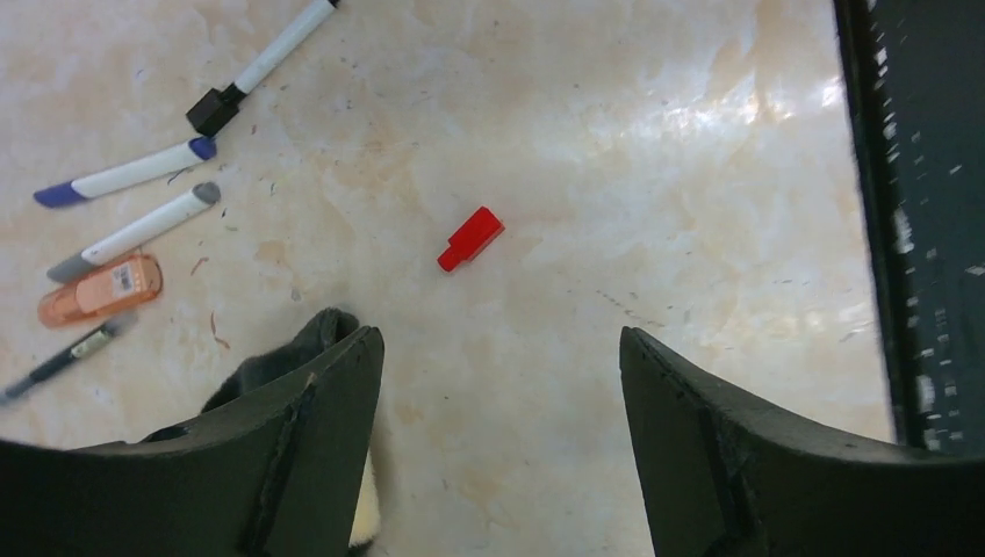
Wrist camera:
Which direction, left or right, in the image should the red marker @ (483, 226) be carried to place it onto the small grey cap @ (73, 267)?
left
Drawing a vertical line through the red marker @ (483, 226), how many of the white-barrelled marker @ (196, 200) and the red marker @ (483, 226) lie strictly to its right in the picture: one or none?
none
